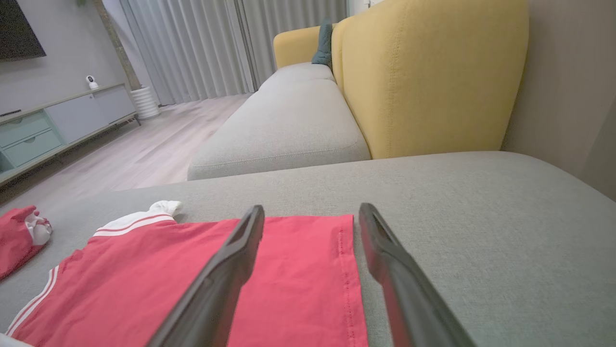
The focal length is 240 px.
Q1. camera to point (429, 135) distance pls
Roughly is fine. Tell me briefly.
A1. 57 centimeters or so.

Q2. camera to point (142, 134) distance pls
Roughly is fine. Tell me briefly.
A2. 248 centimeters or so.

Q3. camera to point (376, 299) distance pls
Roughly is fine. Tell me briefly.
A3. 24 centimeters or so.

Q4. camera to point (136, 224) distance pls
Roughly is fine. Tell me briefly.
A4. 36 centimeters or so.

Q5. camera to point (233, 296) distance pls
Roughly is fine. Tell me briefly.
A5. 7 centimeters or so.

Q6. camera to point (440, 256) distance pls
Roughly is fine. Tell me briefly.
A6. 27 centimeters or so.

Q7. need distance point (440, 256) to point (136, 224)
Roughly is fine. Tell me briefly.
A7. Straight line: 42 centimeters.

